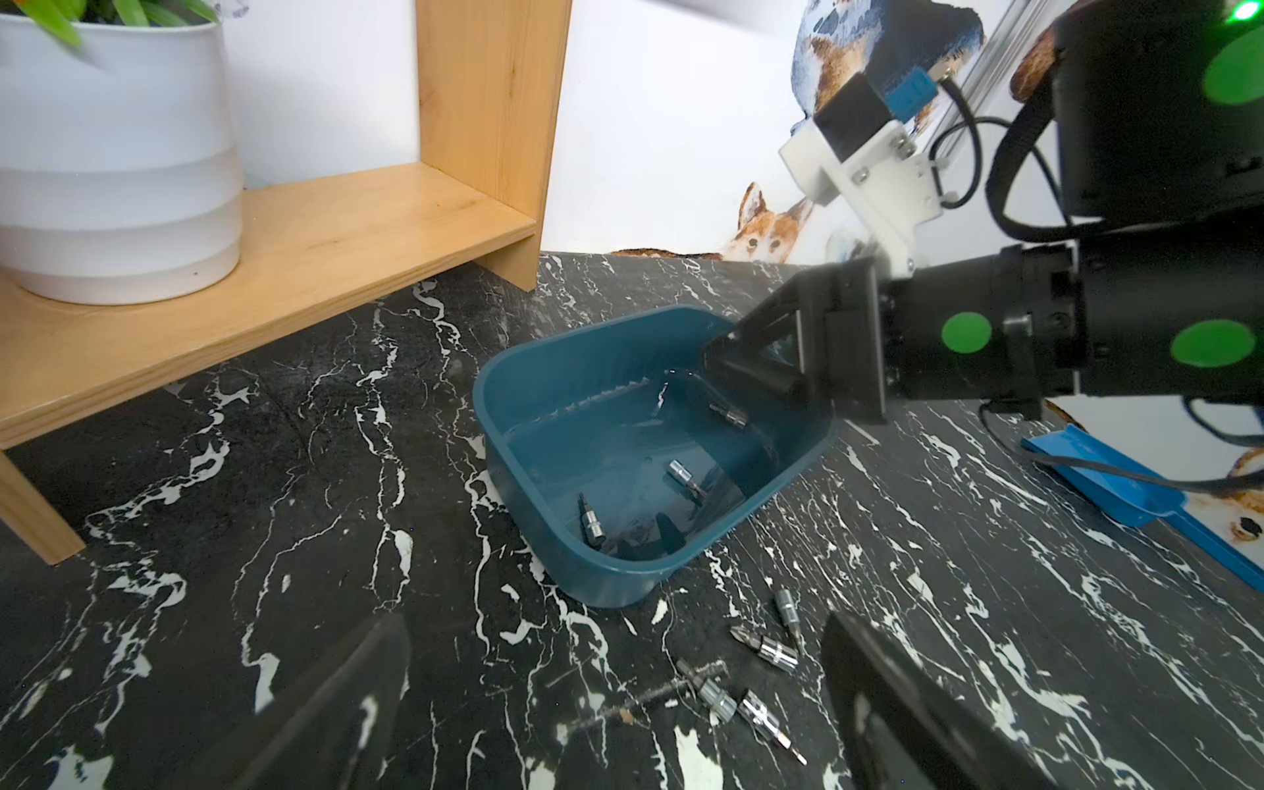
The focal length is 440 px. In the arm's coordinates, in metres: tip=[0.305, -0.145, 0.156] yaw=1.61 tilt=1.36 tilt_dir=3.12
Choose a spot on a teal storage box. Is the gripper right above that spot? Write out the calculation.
Teal storage box: pixel (594, 401)
Going straight down, the gripper lands: below the image
Gap right in the image ≈ 0.016 m
Gap up in the image ≈ 0.229 m
Image right, in the arm's axes = (cos(yaw), sin(yaw)) = (cos(1.61), sin(1.61)) = (-0.039, 0.999)
Image up, in the arm's axes = (-sin(yaw), cos(yaw)) = (-0.999, -0.039)
Move = gap right × image right + gap up × image up = 0.016 × (-0.039, 0.999) + 0.229 × (-0.999, -0.039) = (-0.229, 0.007) m
Goal = tip + move = (0.305, -0.145) + (-0.229, 0.007) = (0.076, -0.138) m
Length of the move = √((-0.229)² + 0.007²) = 0.229 m
Lined up (within 0.02 m)? 0.229 ≥ 0.02, so no
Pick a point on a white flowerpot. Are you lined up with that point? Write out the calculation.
White flowerpot: pixel (120, 160)
Going straight down, the gripper lands: below the image
Gap right in the image ≈ -0.211 m
Gap up in the image ≈ 0.152 m
Image right, in the arm's axes = (cos(yaw), sin(yaw)) = (cos(1.61), sin(1.61)) = (-0.039, 0.999)
Image up, in the arm's axes = (-sin(yaw), cos(yaw)) = (-0.999, -0.039)
Move = gap right × image right + gap up × image up = -0.211 × (-0.039, 0.999) + 0.152 × (-0.999, -0.039) = (-0.144, -0.217) m
Goal = tip + move = (0.305, -0.145) + (-0.144, -0.217) = (0.161, -0.362) m
Length of the move = √((-0.144)² + (-0.217)²) = 0.260 m
Lined up (within 0.02 m)? 0.260 ≥ 0.02, so no
